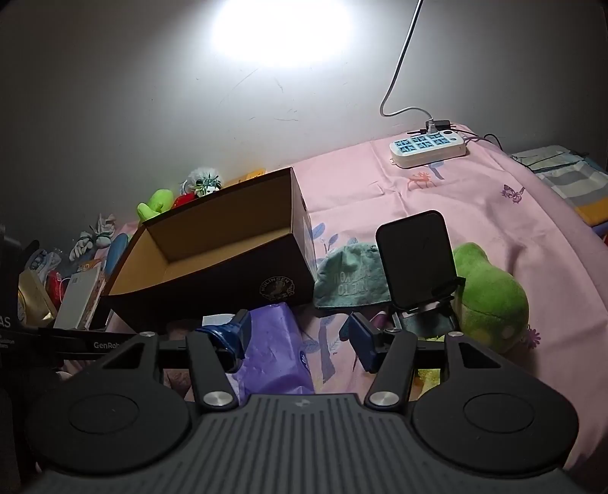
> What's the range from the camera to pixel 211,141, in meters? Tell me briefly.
Looking through the camera, pixel 211,141 is about 0.715 meters away.
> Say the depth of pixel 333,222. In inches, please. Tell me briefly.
Pixel 333,222 is at a depth of 19.6 inches.
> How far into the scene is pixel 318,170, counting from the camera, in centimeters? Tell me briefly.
Looking through the camera, pixel 318,170 is about 68.3 centimeters away.
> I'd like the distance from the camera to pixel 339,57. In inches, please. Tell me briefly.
The range from the camera to pixel 339,57 is 23.4 inches.
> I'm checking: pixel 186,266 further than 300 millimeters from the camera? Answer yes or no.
Yes
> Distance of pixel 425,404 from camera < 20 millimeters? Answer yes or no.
No
